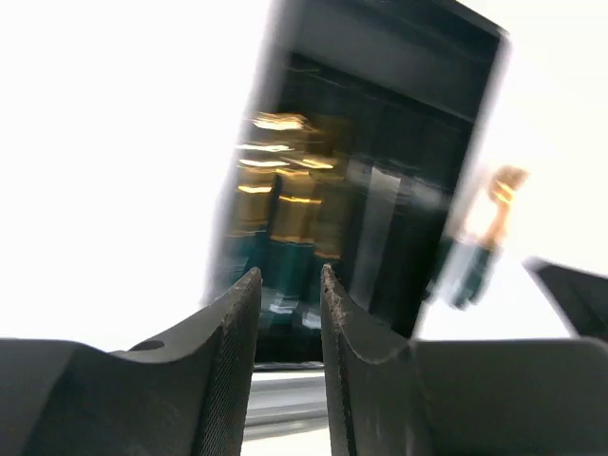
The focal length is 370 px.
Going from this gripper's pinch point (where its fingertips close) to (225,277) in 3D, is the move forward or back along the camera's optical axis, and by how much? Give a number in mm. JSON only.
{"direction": "forward", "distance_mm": 171}

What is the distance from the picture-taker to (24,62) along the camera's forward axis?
23.5 cm

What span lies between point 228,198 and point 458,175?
220 millimetres

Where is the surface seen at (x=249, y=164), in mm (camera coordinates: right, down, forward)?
(-45, -54, 304)

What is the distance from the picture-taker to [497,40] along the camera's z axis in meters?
0.330

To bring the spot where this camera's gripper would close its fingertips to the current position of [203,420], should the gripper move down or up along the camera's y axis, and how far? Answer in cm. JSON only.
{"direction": "down", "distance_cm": 1.7}

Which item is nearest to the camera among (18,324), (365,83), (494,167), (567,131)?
(18,324)

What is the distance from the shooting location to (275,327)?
34.2 cm

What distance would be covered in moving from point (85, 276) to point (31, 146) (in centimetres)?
9.9

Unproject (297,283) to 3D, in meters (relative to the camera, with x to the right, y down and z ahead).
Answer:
(-0.006, 0.049, 0.350)

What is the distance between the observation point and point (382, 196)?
36.5 centimetres

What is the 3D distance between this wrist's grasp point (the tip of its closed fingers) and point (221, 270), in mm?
183

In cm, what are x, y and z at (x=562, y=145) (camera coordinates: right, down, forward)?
(33.1, -10.9, 47.1)

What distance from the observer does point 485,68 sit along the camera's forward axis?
0.341 m

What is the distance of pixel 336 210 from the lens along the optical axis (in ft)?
1.145

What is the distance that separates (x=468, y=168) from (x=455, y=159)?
6.3cm

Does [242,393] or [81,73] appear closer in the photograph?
[242,393]

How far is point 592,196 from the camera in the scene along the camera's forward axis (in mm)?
525

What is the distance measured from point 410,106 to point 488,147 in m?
0.133

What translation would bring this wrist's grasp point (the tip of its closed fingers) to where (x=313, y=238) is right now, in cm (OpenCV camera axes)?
(1.5, -1.0, 19.7)

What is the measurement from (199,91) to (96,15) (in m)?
0.078

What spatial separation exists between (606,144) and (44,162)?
653 millimetres

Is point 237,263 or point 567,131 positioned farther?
point 567,131

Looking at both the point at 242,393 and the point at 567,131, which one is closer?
the point at 242,393

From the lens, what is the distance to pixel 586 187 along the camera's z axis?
0.515 metres

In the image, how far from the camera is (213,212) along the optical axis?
12.22 inches

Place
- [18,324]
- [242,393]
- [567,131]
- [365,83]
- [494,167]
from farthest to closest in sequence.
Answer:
[567,131]
[494,167]
[365,83]
[18,324]
[242,393]
